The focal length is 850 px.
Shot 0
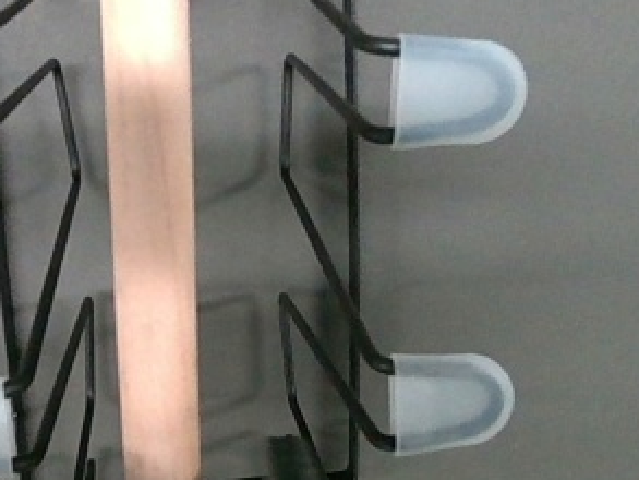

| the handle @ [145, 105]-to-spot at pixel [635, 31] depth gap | 0.194 metres |
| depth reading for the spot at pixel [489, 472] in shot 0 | 0.359 metres |
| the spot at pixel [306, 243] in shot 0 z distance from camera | 0.318 metres |
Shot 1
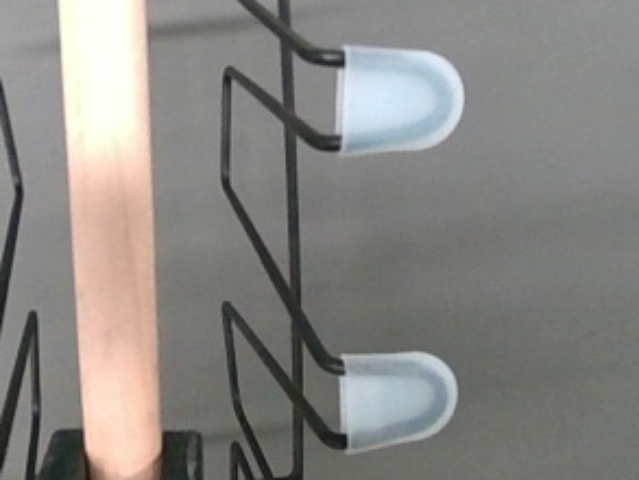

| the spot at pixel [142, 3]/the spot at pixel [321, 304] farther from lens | The spot at pixel [321, 304] |
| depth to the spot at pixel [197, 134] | 0.462 metres |
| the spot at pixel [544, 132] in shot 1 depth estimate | 0.501 metres |
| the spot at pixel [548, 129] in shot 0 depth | 0.323 metres |
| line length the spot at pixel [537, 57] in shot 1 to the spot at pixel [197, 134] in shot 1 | 0.196 metres |
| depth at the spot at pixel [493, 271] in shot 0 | 0.335 metres |
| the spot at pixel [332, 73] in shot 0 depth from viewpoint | 0.302 metres |
